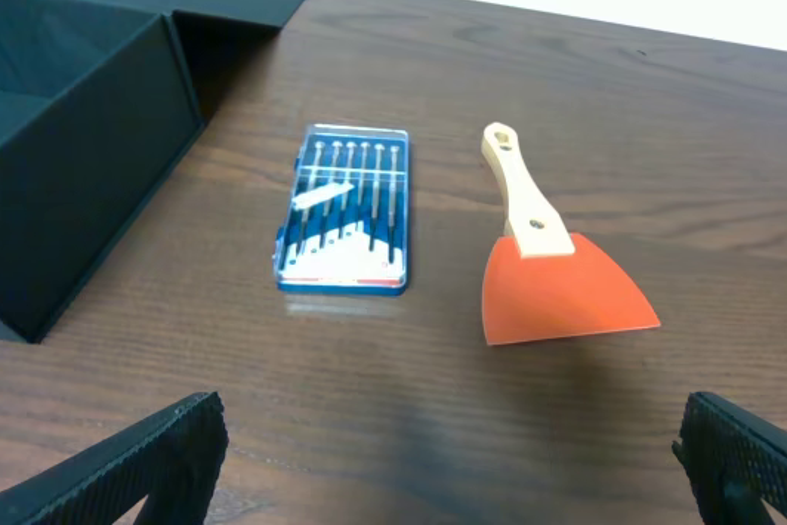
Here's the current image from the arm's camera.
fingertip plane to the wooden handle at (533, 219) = 20.7 cm.
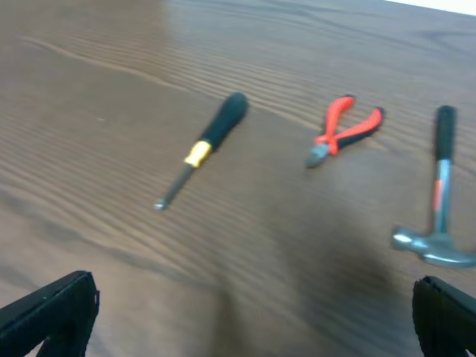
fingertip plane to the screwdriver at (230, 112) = 24.0 cm.
